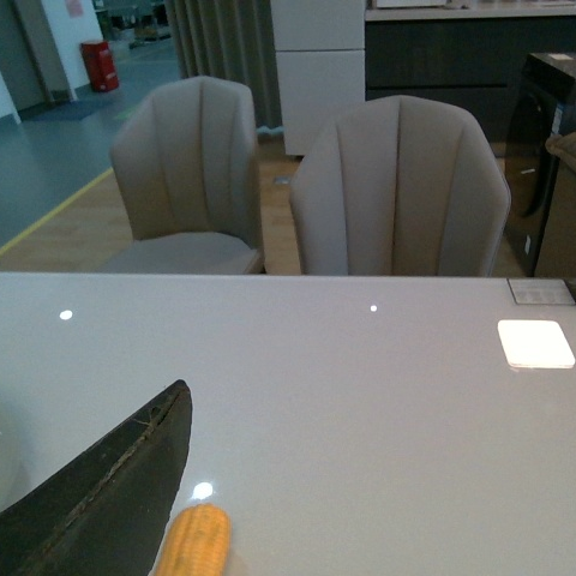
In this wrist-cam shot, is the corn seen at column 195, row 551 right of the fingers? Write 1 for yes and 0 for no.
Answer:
0
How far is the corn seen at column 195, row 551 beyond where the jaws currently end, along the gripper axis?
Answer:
It's 141 millimetres.
